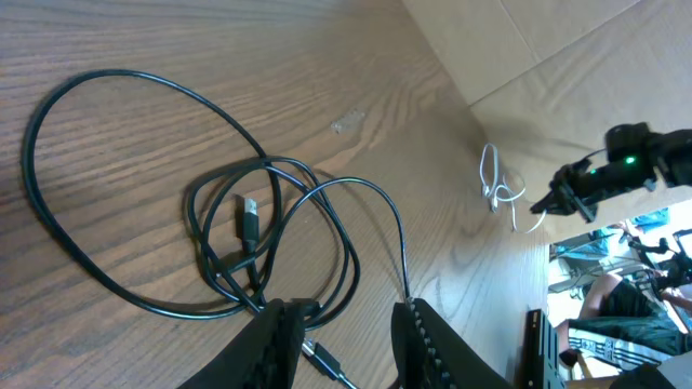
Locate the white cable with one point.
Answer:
(495, 184)

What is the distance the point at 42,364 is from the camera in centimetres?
16.4

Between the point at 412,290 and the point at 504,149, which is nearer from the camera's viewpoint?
the point at 412,290

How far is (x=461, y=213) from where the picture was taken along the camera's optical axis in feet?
1.85

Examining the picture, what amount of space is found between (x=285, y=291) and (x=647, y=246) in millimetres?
2570

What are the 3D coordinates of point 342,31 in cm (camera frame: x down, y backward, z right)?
(-24.7, -52.9, -1.0)

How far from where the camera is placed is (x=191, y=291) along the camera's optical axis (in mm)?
225

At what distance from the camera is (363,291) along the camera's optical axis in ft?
1.10

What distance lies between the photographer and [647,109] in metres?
0.69

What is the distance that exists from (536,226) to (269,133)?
0.74 m

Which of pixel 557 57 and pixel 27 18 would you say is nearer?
pixel 27 18

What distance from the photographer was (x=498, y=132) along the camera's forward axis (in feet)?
2.75

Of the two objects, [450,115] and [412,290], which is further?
[450,115]

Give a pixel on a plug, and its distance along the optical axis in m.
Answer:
(324,357), 0.264 m

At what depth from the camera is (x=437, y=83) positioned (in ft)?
2.45

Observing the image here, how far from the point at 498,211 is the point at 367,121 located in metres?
0.38

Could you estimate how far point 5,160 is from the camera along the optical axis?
185mm

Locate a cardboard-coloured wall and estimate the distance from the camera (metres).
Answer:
(541, 54), 0.735 metres

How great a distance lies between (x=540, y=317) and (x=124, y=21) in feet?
2.18

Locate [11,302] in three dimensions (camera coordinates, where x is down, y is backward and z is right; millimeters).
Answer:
(51, -165, -160)
